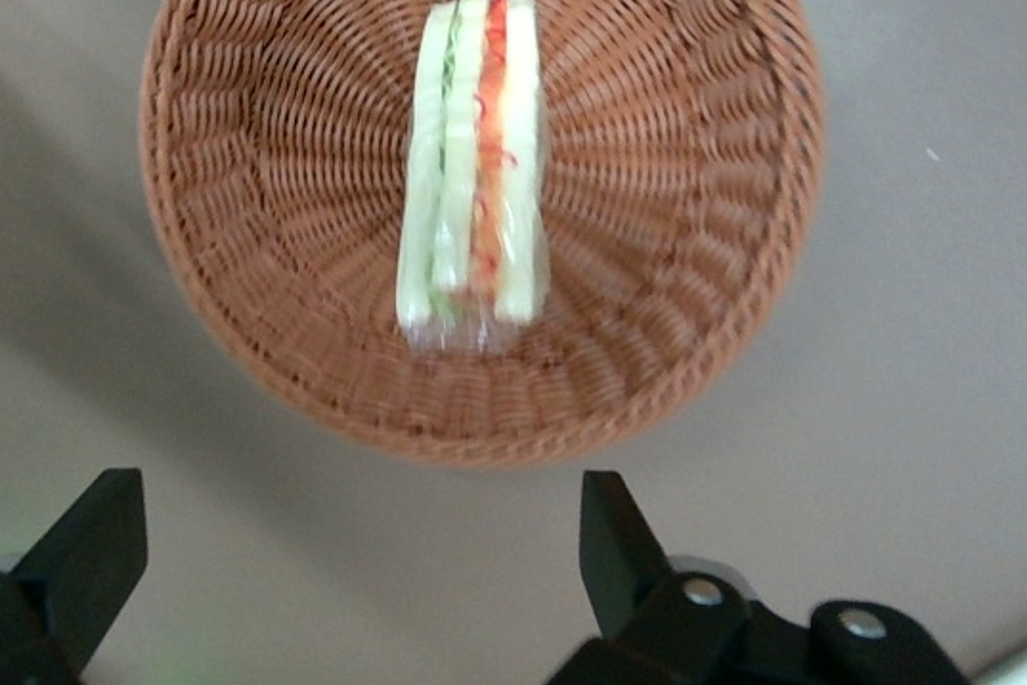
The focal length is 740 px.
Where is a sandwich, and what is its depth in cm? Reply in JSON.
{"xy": [475, 165], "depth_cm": 28.0}
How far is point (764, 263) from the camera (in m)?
0.310
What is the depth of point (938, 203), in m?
0.344
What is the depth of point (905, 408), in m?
0.376
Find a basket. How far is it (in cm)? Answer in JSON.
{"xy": [649, 349], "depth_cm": 35.0}
